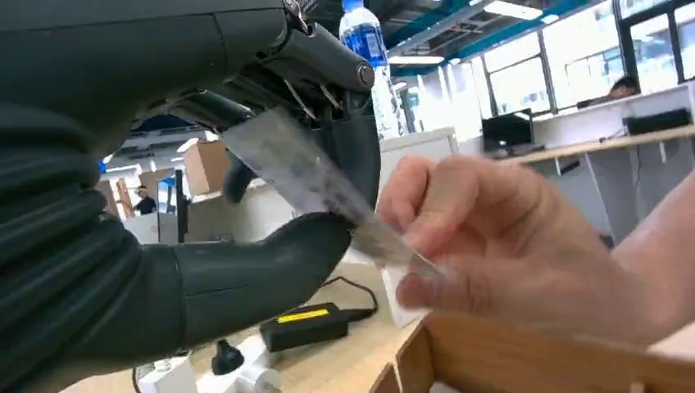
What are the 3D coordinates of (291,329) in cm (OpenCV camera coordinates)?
(-8.2, 16.0, 44.5)

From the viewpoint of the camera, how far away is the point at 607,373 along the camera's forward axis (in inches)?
5.02

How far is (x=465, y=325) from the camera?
0.174 m

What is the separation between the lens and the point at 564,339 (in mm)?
139

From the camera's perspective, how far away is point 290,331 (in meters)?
0.443

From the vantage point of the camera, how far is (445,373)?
189 millimetres

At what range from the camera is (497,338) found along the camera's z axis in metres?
0.161

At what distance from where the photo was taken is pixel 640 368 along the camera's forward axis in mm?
120

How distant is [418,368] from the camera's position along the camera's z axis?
0.610 ft

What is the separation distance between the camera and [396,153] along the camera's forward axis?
48.5 centimetres
